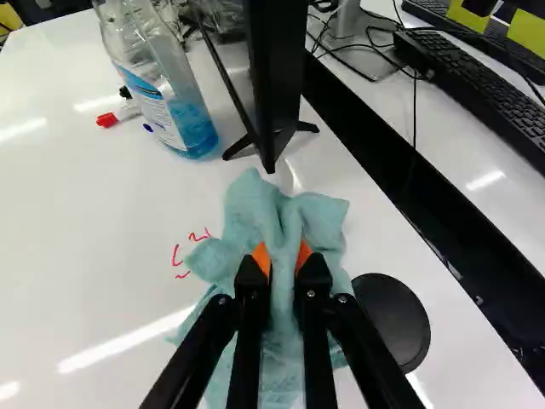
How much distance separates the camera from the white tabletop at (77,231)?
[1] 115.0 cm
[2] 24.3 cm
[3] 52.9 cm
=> 2
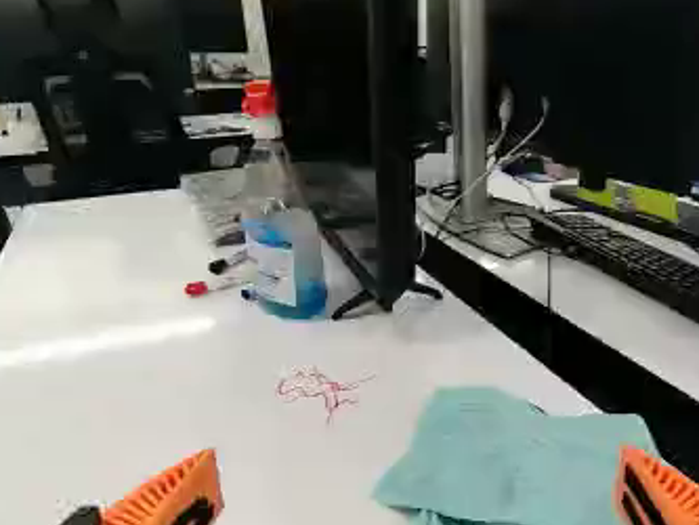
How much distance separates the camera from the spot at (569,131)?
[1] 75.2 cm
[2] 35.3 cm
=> 1
